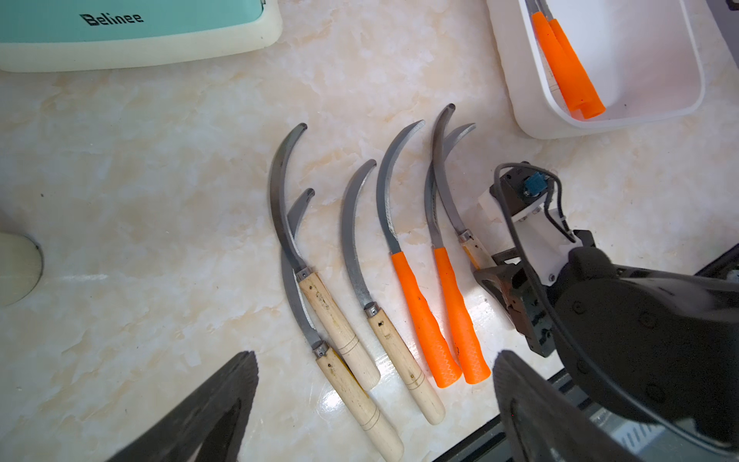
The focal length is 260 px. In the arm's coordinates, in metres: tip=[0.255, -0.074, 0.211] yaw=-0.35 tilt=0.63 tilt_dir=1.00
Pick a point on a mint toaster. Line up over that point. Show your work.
Mint toaster: at (120, 39)
Spot straight below the gripper: (344, 295)
Gap right in the picture: about -0.218 m
Gap up in the picture: about 0.231 m
Picture right, in the arm's axes = (cos(yaw), sin(yaw)) = (cos(-0.35), sin(-0.35)) = (0.939, -0.343)
Picture up, in the arm's axes = (-sin(yaw), cos(yaw)) = (0.343, 0.939)
Move = gap right * picture right + gap up * picture up = -0.218 * (0.939, -0.343) + 0.231 * (0.343, 0.939) = (-0.125, 0.292) m
Target = tip + move = (0.255, -0.074) + (-0.125, 0.292) = (0.130, 0.218) m
Distance to move = sqrt((-0.125)^2 + 0.292^2) = 0.318 m
Lined up before moving (within 0.02 m)? 0.318 >= 0.02, so no
